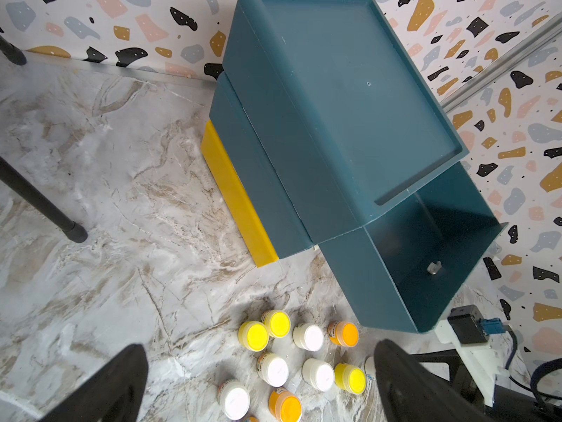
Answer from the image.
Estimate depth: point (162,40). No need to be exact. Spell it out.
thirty-seven centimetres
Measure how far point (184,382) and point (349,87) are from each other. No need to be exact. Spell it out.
thirty-five centimetres
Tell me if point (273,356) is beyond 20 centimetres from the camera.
yep
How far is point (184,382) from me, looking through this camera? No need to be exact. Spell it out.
twenty-seven centimetres
